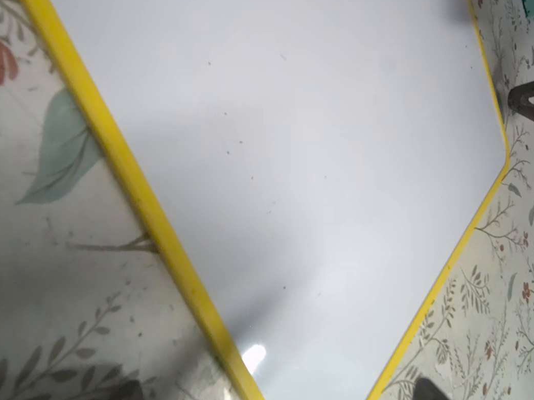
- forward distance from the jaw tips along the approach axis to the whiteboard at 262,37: 88 millimetres
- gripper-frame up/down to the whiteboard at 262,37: up by 81 millimetres
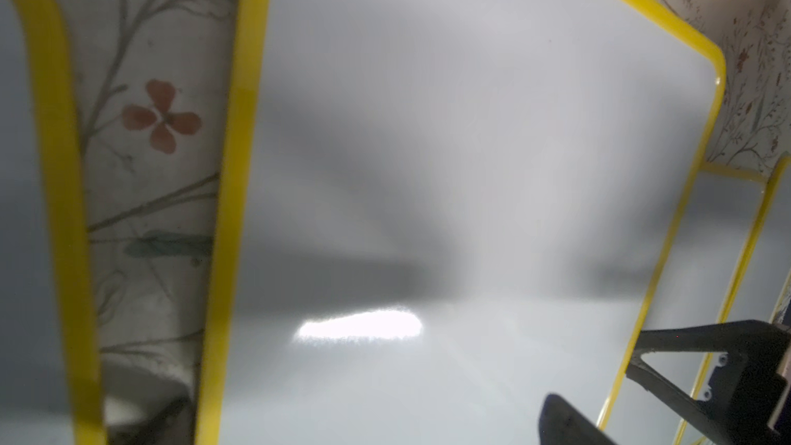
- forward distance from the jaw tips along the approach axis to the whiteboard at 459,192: 44 millimetres
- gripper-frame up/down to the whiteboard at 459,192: up by 42 millimetres
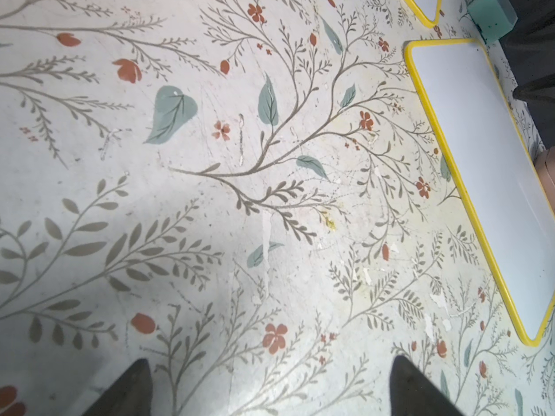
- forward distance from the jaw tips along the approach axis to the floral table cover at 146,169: 61 millimetres
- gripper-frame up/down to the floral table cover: up by 41 millimetres
